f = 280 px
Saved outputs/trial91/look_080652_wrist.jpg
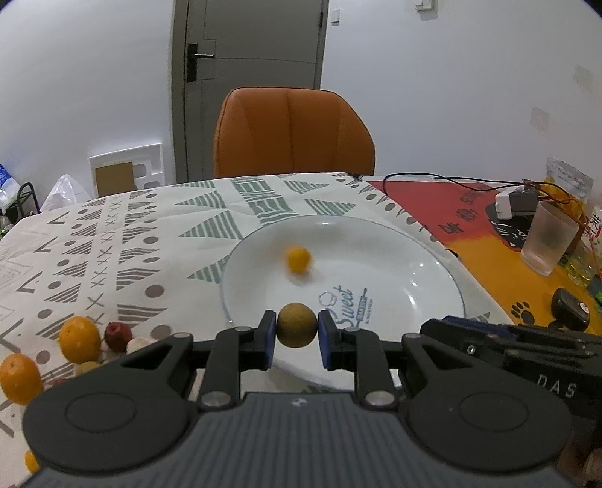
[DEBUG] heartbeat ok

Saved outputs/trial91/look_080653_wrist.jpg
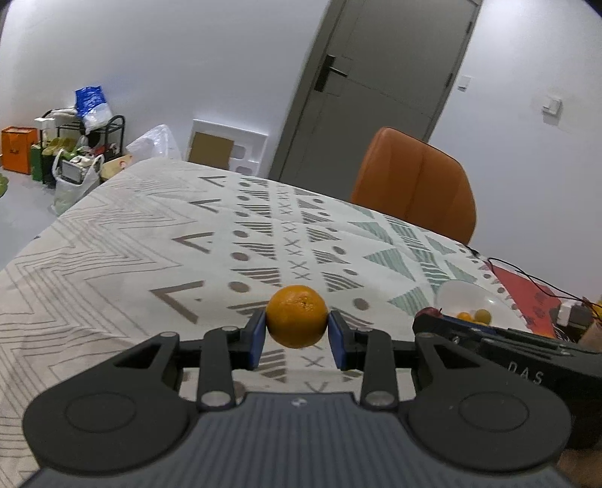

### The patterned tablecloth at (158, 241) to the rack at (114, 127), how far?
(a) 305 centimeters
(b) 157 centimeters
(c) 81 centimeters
b

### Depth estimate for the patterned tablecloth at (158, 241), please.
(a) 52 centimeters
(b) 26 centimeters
b

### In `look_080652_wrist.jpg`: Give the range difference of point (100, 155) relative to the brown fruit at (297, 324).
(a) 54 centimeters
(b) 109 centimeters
b

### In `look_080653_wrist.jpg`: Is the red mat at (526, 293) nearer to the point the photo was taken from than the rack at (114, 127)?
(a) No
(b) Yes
b

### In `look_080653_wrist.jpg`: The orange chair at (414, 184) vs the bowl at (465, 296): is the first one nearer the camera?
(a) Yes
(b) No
b

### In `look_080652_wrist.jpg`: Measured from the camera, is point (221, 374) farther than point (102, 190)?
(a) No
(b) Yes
a

